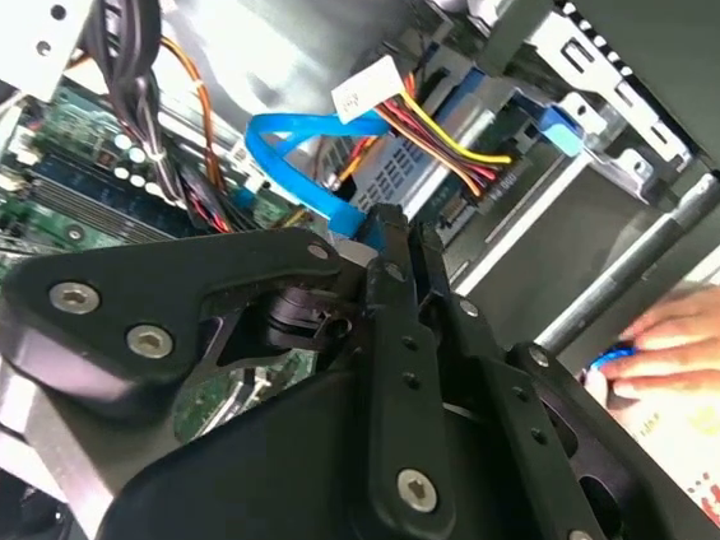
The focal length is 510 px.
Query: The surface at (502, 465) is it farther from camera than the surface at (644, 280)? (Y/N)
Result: N
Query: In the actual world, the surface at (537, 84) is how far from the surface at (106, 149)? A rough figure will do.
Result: approx. 23 cm
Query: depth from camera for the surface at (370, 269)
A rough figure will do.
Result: approx. 12 cm
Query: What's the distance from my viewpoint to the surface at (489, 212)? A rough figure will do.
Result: approx. 19 cm
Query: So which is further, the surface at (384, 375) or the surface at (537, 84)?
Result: the surface at (537, 84)
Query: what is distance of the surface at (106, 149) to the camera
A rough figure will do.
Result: approx. 28 cm
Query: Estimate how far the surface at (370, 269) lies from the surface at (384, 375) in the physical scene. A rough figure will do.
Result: approx. 4 cm
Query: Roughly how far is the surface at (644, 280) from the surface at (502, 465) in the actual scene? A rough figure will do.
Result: approx. 15 cm
